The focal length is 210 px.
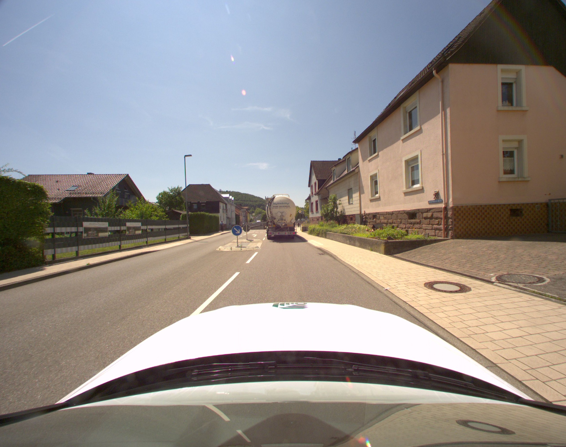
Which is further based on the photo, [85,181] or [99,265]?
[85,181]

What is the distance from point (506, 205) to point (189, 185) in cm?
5553

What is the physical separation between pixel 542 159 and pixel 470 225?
430 centimetres

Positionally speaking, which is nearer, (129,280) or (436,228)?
(129,280)

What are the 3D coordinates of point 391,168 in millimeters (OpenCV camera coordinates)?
(6218, -3150, 12637)

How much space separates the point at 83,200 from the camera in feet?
89.2

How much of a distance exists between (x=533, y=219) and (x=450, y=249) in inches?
197

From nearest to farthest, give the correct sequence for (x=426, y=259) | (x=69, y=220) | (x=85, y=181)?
(x=426, y=259) → (x=69, y=220) → (x=85, y=181)

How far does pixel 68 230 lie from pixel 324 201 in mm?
25466

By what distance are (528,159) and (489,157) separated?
5.76 ft

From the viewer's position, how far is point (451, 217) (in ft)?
28.2

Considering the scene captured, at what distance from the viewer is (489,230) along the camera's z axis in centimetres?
862

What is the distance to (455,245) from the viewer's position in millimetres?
7513

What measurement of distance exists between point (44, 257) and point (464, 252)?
14195mm

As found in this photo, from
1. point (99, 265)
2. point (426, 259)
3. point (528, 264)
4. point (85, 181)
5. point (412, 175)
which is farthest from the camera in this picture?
point (85, 181)

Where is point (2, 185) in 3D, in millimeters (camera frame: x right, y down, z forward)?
(-8277, -1052, 6172)

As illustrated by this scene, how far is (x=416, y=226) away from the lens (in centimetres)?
1056

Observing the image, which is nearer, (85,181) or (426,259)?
(426,259)

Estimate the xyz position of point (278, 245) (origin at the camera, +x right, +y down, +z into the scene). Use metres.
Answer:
(-0.52, 1.51, 13.71)

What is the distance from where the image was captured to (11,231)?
6376 mm

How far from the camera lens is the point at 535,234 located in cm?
838

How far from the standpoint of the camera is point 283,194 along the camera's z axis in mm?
18202

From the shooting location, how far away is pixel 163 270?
6.88 metres
